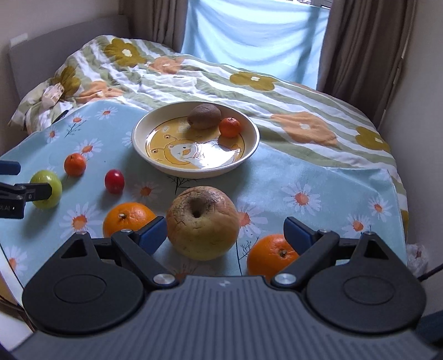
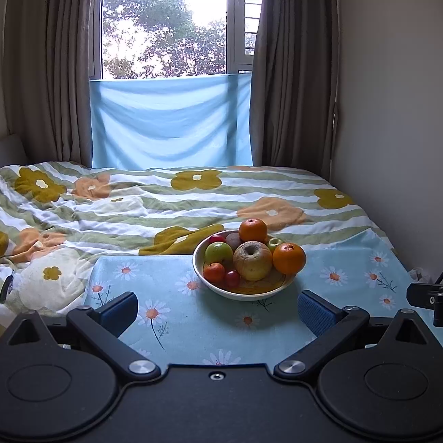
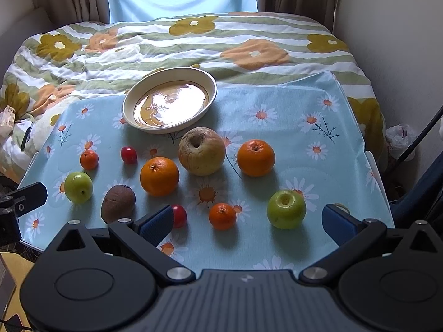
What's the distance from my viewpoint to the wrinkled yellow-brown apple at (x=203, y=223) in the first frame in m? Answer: around 0.171 metres
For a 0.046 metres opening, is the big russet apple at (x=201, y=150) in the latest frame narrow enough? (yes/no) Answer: no
